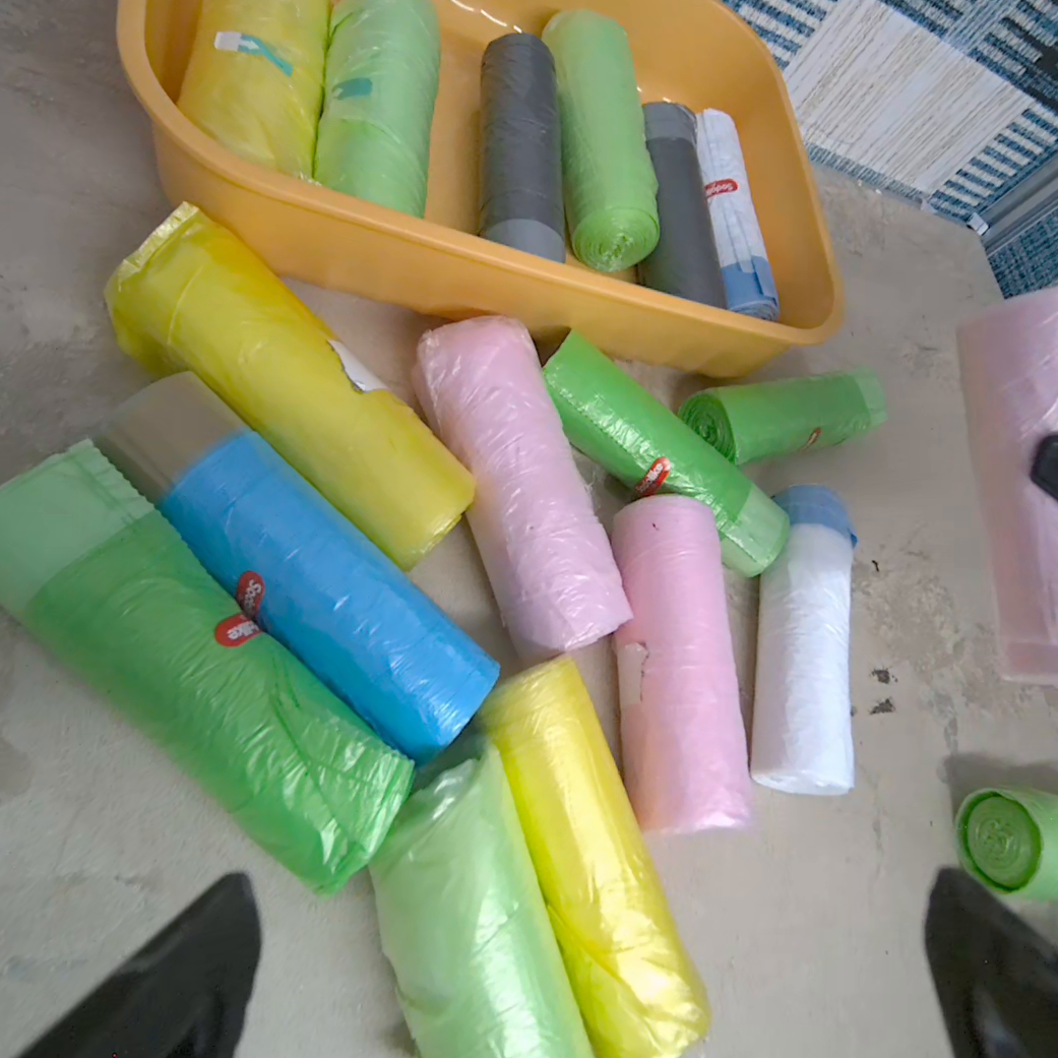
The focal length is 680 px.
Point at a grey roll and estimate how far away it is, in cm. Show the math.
Pixel: (517, 65)
Edge pixels: (482, 147), (559, 147)
Size in pixels = 559 - 482 = 77 px
True size ≈ 3.8 cm
Distance = focal length * true size / size in pixels = 680 * 3.8 / 77 = 33.6 cm
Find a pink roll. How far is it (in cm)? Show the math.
Pixel: (686, 776)
Edge pixels: (618, 668), (733, 657)
Size in pixels = sqrt((733 - 618)^2 + (668 - 657)^2) = 116 px
True size ≈ 4.8 cm
Distance = focal length * true size / size in pixels = 680 * 4.8 / 116 = 28.1 cm
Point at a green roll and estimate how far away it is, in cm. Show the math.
Pixel: (63, 544)
Edge pixels: (1, 486), (385, 836)
Size in pixels = sqrt((385 - 1)^2 + (836 - 486)^2) = 520 px
True size ≈ 14.1 cm
Distance = focal length * true size / size in pixels = 680 * 14.1 / 520 = 18.4 cm
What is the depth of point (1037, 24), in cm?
54.0
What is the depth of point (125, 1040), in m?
0.07
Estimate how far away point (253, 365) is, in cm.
23.7
